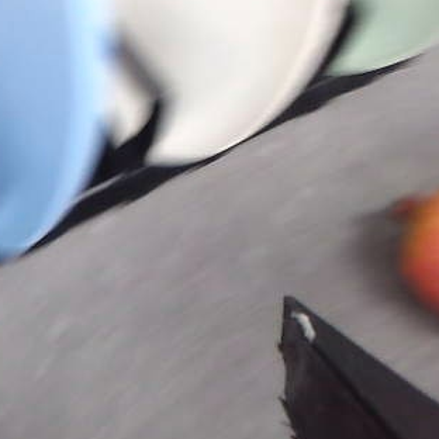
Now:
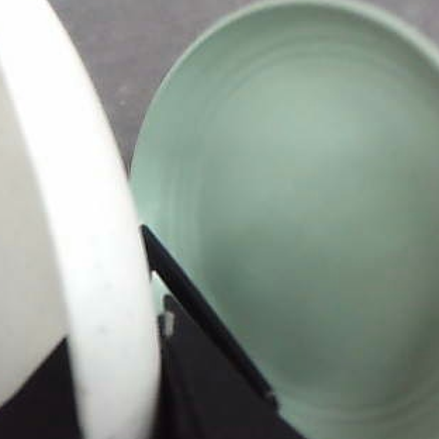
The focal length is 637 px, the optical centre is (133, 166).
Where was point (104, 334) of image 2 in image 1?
moved
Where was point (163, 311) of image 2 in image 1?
on the gripper
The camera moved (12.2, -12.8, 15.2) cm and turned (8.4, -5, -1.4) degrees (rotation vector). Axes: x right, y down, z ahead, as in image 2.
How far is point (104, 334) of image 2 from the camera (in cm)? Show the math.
Match in image 1: it moved, so can't triangulate
Depth ≈ 8.3 cm
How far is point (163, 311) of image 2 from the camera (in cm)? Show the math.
Match in image 1: it moves with the camera, so can't triangulate
Depth ≈ 12.1 cm
